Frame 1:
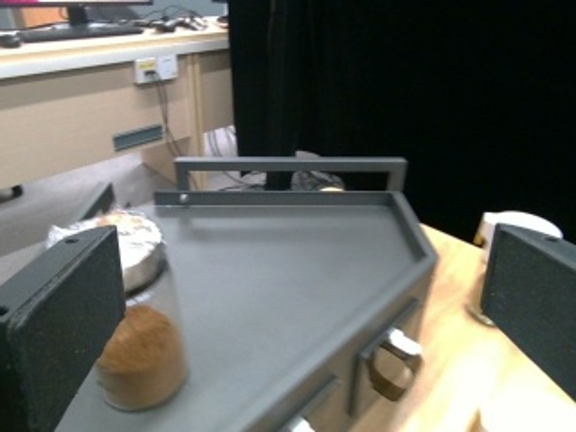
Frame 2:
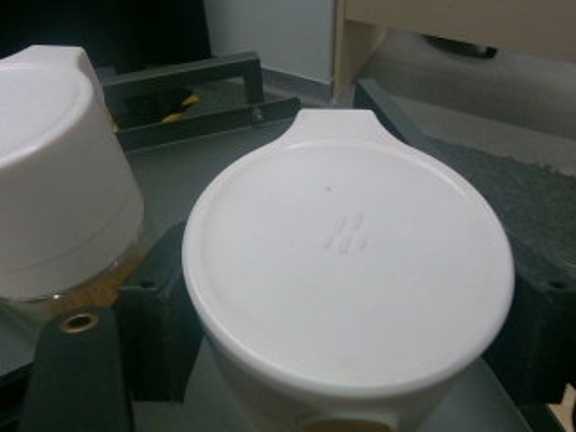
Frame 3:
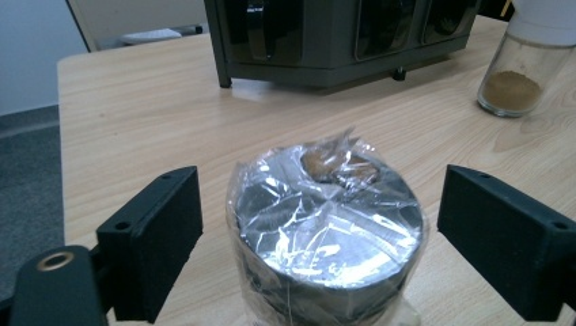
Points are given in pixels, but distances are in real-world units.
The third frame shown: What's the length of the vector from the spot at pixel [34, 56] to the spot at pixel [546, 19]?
5.6 ft
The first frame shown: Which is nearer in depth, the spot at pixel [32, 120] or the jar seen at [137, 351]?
the jar seen at [137, 351]
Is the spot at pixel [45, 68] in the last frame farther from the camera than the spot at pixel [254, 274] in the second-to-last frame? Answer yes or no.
yes
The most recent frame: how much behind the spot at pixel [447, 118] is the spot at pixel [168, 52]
0.4 ft
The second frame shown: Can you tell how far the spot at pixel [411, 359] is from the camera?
0.2 ft
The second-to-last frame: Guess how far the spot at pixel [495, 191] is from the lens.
4.4 ft
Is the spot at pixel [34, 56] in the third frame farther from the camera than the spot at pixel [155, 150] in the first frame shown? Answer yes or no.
no
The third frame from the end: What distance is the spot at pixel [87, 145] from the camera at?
4.7 ft
